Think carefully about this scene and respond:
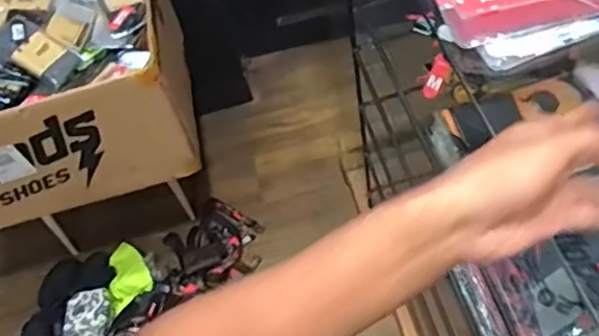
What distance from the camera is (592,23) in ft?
1.825

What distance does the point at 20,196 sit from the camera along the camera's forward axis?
137.5cm

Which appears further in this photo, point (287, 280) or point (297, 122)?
point (297, 122)

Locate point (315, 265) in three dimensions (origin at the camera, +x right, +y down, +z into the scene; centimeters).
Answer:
(1.1, 6.2, 41.1)

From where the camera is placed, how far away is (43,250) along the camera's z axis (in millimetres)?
1821

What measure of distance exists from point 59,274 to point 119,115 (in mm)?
764

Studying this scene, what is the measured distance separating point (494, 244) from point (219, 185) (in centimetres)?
169.4

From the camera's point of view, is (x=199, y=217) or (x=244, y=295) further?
(x=199, y=217)

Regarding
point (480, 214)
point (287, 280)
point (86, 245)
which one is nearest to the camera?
point (480, 214)

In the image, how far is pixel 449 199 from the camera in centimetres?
37.5

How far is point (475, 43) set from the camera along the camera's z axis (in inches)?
22.02

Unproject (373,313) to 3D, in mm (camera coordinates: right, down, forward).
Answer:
(48, 93, 413)

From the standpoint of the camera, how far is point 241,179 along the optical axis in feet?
6.630

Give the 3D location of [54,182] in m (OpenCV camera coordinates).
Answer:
(-0.515, 0.029, 1.369)

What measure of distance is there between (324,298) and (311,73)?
1.665m

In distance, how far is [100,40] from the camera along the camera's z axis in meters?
1.461

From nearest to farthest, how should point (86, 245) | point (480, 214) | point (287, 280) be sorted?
point (480, 214) < point (287, 280) < point (86, 245)

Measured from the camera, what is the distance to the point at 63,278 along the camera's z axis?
1804 millimetres

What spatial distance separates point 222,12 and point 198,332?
156.4 centimetres

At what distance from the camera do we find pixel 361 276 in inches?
15.74

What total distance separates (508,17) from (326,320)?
0.331 m

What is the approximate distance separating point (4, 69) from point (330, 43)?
1.016 m
